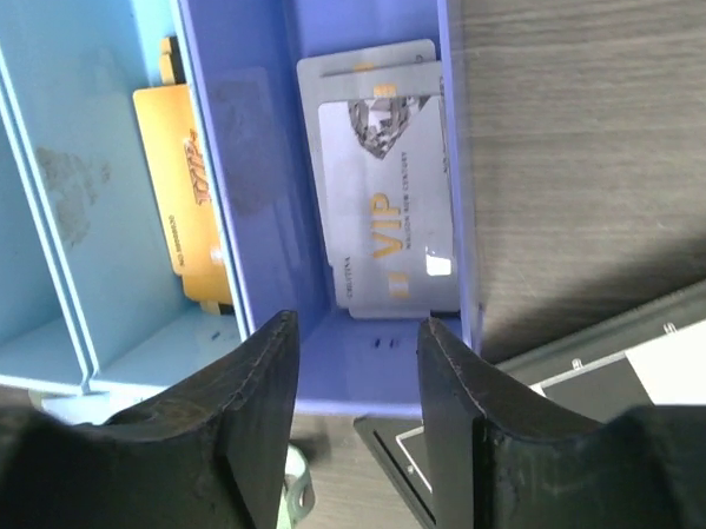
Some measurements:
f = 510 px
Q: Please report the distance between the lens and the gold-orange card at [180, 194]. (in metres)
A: 0.23
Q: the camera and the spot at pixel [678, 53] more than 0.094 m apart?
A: Yes
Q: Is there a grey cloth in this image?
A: No
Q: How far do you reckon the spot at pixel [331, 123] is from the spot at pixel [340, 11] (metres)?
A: 0.04
